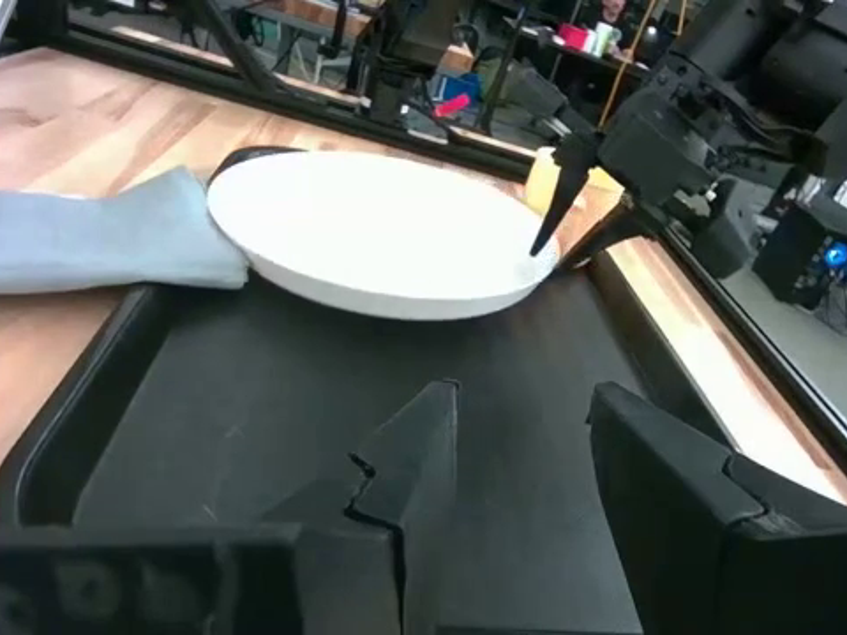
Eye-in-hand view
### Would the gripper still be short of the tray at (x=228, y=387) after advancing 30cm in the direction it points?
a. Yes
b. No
b

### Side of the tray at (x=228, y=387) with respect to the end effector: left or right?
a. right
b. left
b

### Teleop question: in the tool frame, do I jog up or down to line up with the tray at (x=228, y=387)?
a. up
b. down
b

